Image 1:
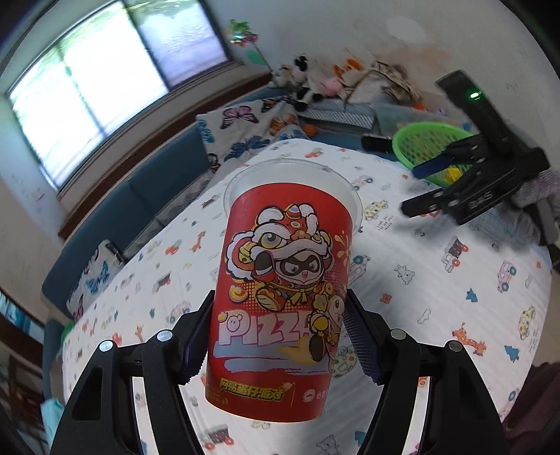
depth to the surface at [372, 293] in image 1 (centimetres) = 22.6
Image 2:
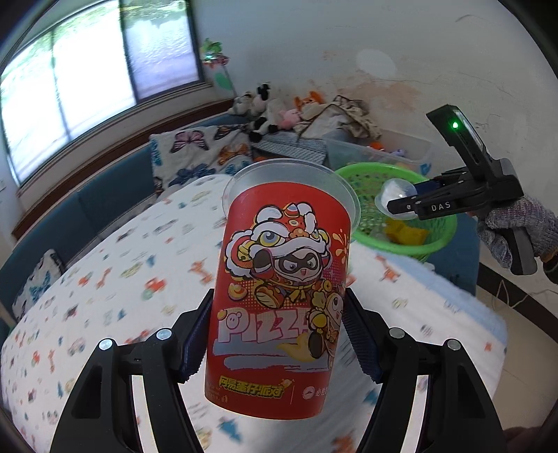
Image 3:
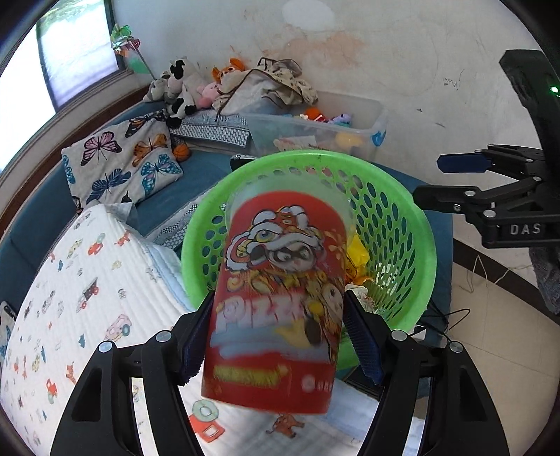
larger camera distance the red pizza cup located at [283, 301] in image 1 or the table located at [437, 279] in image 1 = table
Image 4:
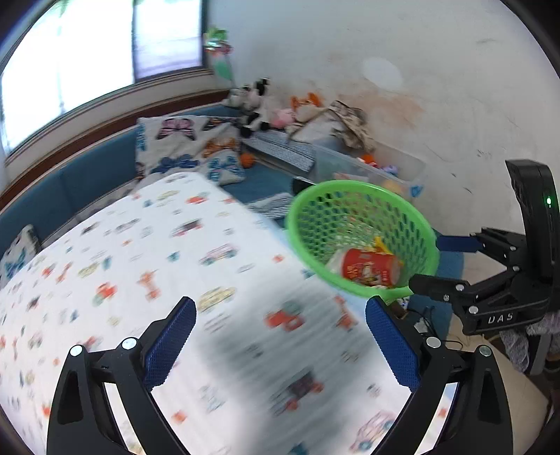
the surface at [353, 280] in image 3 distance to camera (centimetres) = 30.0
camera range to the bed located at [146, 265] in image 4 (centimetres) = 26.7
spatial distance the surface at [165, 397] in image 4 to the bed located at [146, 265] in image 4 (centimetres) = 18.8
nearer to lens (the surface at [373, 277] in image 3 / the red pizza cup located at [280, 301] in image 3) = red pizza cup located at [280, 301] in image 3
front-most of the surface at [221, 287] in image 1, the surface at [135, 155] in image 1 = surface at [221, 287] in image 1
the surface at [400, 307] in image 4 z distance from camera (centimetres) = 44.5
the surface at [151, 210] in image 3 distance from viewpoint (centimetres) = 75.4
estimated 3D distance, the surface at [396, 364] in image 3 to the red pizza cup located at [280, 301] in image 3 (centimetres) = 4.9
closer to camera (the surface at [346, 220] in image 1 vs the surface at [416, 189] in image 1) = surface at [346, 220] in image 1
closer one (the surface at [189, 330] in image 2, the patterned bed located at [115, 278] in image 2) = surface at [189, 330] in image 2
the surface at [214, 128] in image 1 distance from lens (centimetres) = 101.7
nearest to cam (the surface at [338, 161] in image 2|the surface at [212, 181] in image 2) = surface at [212, 181] in image 2
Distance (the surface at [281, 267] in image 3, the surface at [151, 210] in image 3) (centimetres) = 85.3
